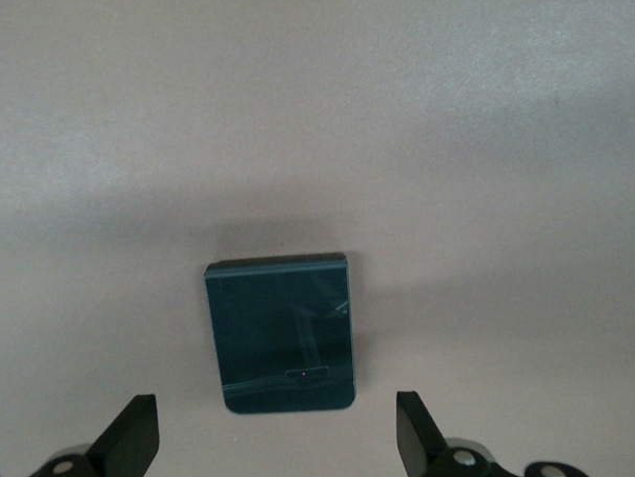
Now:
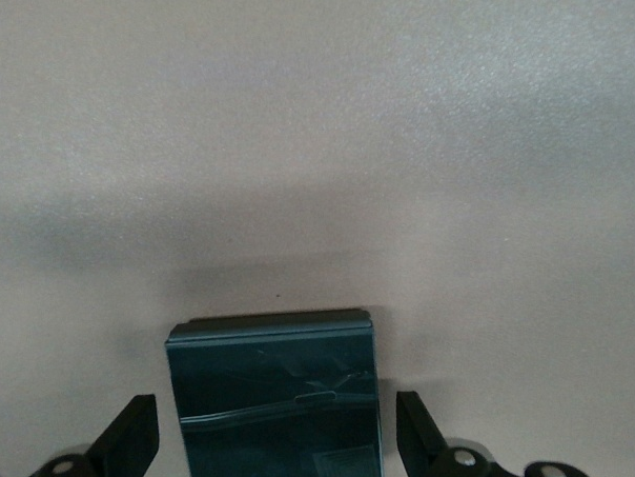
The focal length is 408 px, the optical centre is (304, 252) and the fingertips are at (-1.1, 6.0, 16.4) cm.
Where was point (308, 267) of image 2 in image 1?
[303, 224]
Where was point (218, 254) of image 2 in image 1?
[240, 214]
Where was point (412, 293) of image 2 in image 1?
[376, 243]
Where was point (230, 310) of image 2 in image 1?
[248, 254]
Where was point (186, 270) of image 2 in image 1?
[217, 225]
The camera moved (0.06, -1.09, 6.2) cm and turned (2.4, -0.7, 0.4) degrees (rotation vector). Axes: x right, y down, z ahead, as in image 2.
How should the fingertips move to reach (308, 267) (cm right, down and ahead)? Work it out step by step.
Same point in image 1: (303, 224)
Lens distortion: small
Corrected for the turn = (303, 224) rotated by (-2.4, 0.7, -0.4) degrees = (308, 241)
Disparity in y = 241 - 267 = -26 px
Pixels from centre = 241 - 252 = -11 px
Depth = (focal length * move down - pixels from centre * move ahead) / disparity = (408 * (-1.09) - (-11) * 6.2) / (-26) = (-444.72 - (-68.2)) / (-26) = -376.52 / (-26) = 14.5 cm
Right of the camera = (x - centre x) * depth / focal length = (308 - 304) * 14.5 / 408 = 0.1 cm
Down from the camera = (y - centre y) * depth / focal length = (267 - 252) * 14.5 / 408 = 0.5 cm
Offset = (right, down, depth) - fingertips = (0.1, 0.5, 14.5) - (-1.1, 6.0, 16.4) = (1.2, -5.5, -1.9) cm
Between the fingers? no
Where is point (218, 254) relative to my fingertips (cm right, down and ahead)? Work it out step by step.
Same point in image 1: (240, 214)
Lens distortion: small
Corrected for the turn = (240, 214) rotated by (-2.4, 0.7, -0.4) degrees = (245, 232)
Disparity in x = 245 - 218 = 27 px
Pixels from centre = 245 - 304 = -59 px
Depth = (focal length * move right - pixels from centre * move ahead) / disparity = (408 * 0.06 - (-59) * 6.2) / 27 = (24.48 - (-365.8)) / 27 = 390.28 / 27 = 14.5 cm
Right of the camera = (x - centre x) * depth / focal length = (218 - 304) * 14.5 / 408 = -3.1 cm
Down from the camera = (y - centre y) * depth / focal length = (254 - 252) * 14.5 / 408 = 0.1 cm
Offset = (right, down, depth) - fingertips = (-3.1, 0.1, 14.5) - (-1.1, 6.0, 16.4) = (-2.0, -5.9, -1.9) cm
Between the fingers? no
